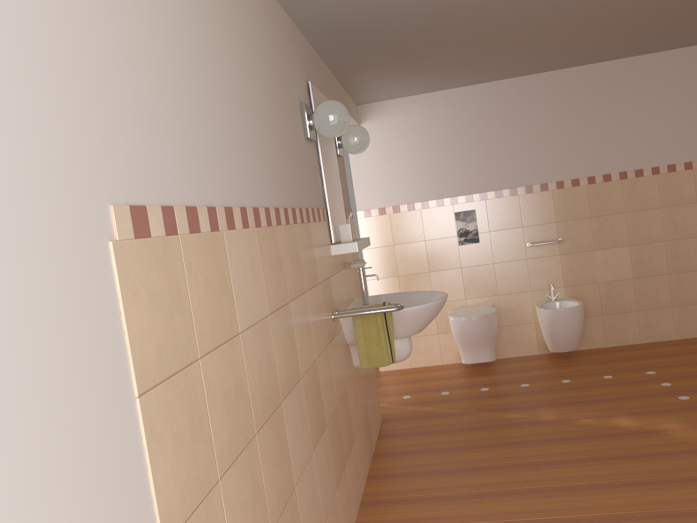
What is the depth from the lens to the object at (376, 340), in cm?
288.2
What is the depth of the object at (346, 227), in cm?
310.1
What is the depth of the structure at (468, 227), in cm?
500.9
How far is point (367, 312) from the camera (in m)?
2.797
